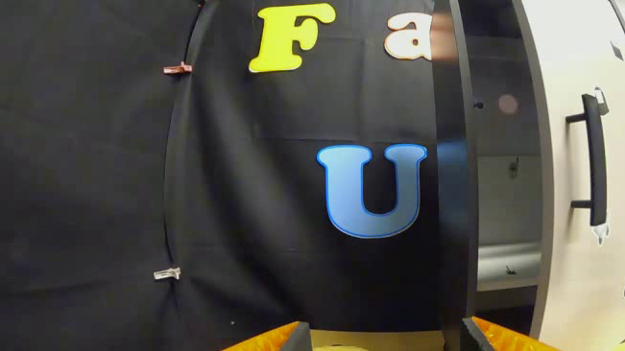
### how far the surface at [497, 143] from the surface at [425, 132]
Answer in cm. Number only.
25.8

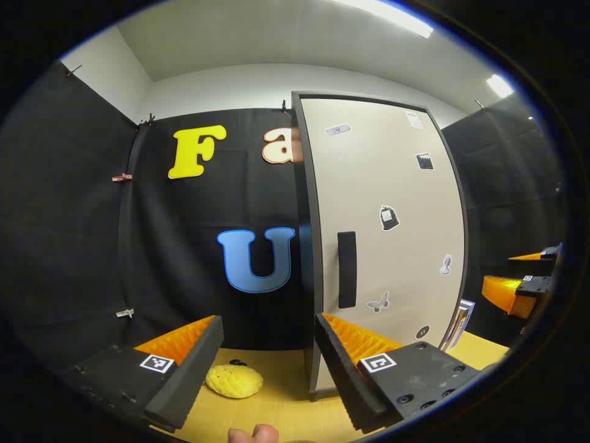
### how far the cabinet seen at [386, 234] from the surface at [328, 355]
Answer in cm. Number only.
26.6

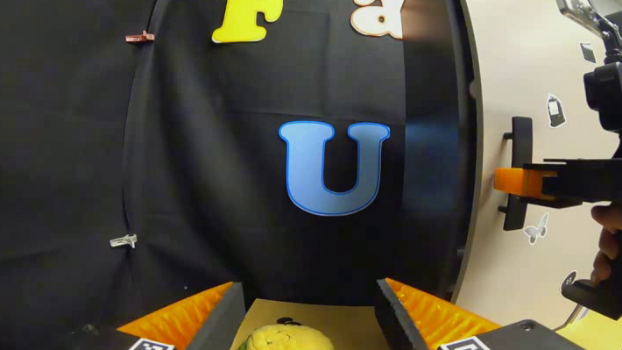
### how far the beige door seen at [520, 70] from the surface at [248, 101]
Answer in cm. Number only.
68.6

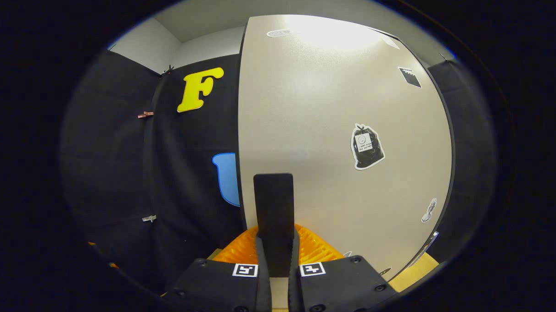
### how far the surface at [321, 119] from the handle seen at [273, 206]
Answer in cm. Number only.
10.5

